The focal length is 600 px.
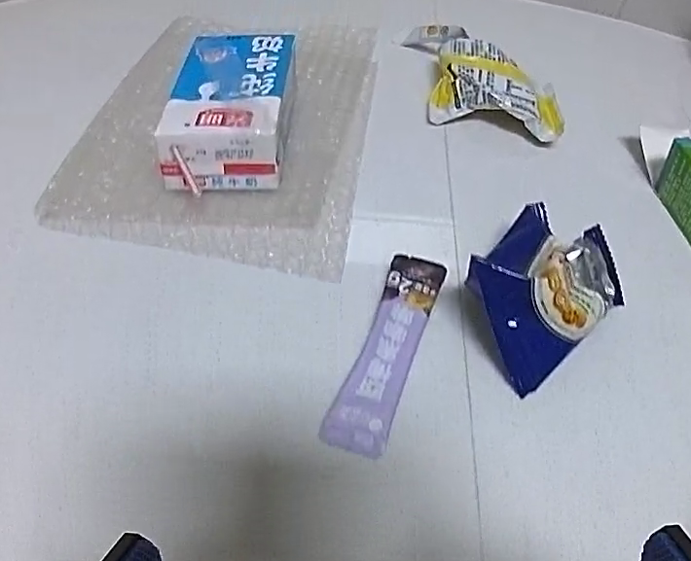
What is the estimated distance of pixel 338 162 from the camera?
0.35m

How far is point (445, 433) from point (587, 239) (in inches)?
4.84

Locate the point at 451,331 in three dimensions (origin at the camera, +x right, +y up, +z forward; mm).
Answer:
(49, -23, 277)

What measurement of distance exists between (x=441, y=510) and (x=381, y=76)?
30.9 centimetres

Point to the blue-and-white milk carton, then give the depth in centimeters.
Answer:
[225,114], 30.3 centimeters

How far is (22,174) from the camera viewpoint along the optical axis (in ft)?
1.13

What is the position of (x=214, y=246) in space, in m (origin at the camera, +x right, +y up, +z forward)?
(-0.067, 0.019, 0.304)

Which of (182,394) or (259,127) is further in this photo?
(259,127)

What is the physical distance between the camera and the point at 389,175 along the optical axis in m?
0.34

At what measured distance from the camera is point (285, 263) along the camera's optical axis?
298 millimetres

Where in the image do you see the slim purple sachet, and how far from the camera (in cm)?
[386, 357], 26.2 cm

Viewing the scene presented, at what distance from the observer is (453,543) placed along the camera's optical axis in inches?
8.38

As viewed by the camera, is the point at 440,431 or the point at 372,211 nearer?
the point at 440,431

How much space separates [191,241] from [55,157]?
0.442 ft

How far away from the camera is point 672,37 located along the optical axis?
536 millimetres

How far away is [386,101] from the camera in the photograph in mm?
395

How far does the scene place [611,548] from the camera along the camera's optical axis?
211 mm

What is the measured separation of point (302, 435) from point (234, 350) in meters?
0.05

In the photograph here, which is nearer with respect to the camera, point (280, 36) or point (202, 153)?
point (202, 153)
